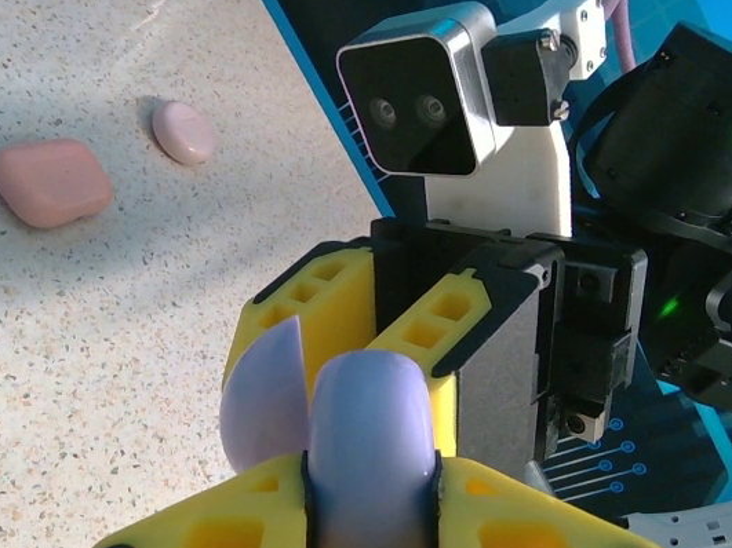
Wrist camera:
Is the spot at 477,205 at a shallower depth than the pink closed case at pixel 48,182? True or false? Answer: True
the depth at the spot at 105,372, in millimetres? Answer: 278 mm, roughly.
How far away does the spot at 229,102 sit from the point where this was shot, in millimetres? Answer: 499 mm from the camera.
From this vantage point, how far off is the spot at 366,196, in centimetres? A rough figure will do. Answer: Looks like 67 cm.
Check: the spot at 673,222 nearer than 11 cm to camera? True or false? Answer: False
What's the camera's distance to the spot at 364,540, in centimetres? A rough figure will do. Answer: The spot at 364,540 sits about 7 cm away.
